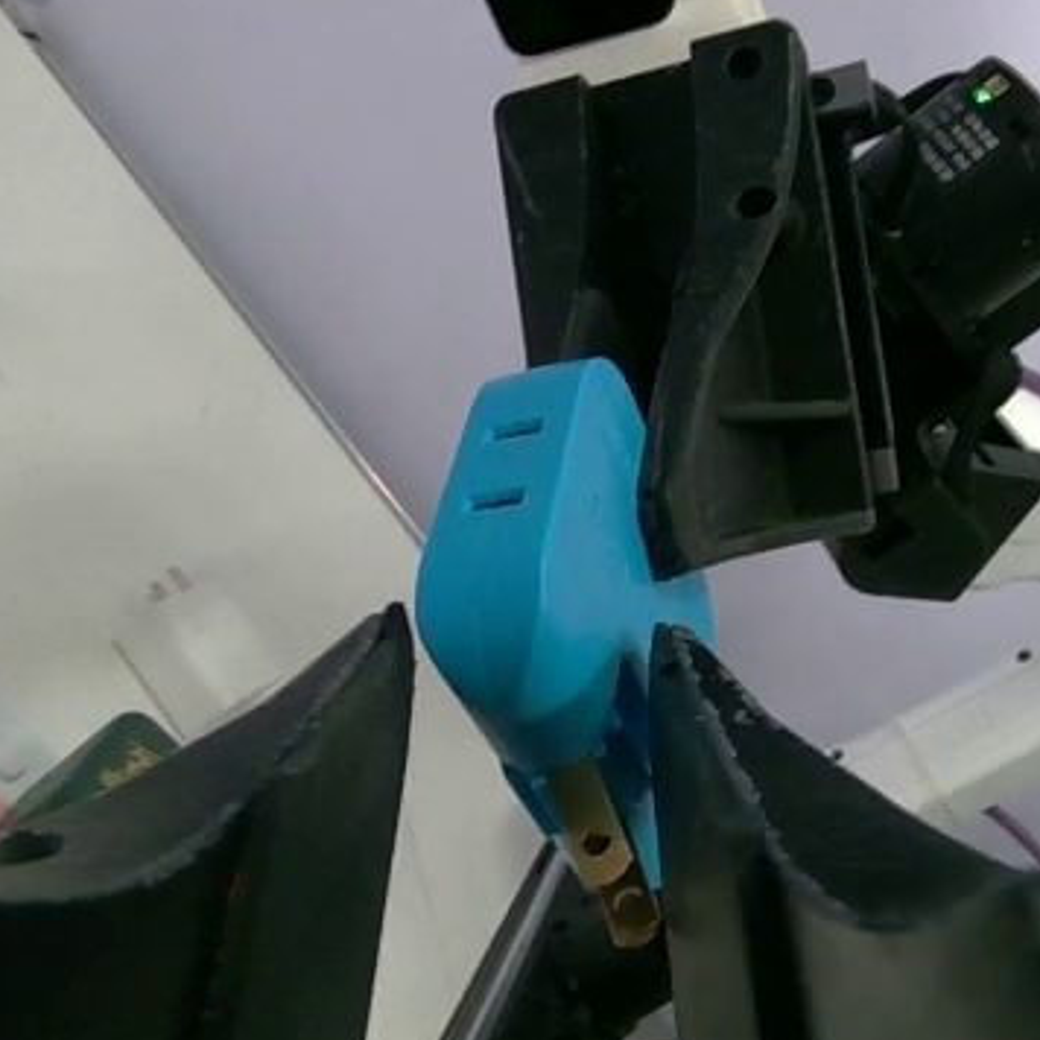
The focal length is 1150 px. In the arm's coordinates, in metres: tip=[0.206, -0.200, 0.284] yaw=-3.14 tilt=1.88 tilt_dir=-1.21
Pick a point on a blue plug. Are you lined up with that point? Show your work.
Blue plug: pixel (536, 571)
Going straight down, the gripper lands at: (528, 643)
Offset right in the image ≈ -0.012 m
Offset up in the image ≈ -0.015 m, ignoring height (the point only appears above the landing spot because of the viewpoint)
Image right, in the arm's axes = (cos(yaw), sin(yaw)) = (cos(-3.14), sin(-3.14)) = (-1.000, -0.002)
Image up, in the arm's axes = (-sin(yaw), cos(yaw)) = (0.002, -1.000)
Move = offset right · image right + offset up · image up = -0.012 · (-1.000, -0.002) + (-0.015) · (0.002, -1.000) = (0.012, 0.015) m
Goal = tip + move = (0.206, -0.200) + (0.012, 0.015) = (0.218, -0.185) m
Length of the move = √(0.012² + 0.015²) = 0.019 m
Lined up (within 0.02 m)? 0.019 < 0.02, so yes
